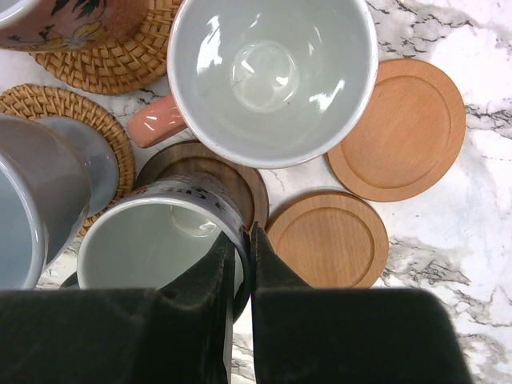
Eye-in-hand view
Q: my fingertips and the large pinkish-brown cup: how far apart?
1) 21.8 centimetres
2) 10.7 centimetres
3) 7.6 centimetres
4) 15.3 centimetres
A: 2
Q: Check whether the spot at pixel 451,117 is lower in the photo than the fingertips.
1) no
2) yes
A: 1
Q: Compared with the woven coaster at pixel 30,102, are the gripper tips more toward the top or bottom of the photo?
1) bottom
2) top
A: 1
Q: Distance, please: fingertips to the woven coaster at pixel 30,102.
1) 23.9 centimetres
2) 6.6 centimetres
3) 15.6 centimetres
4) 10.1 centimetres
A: 3
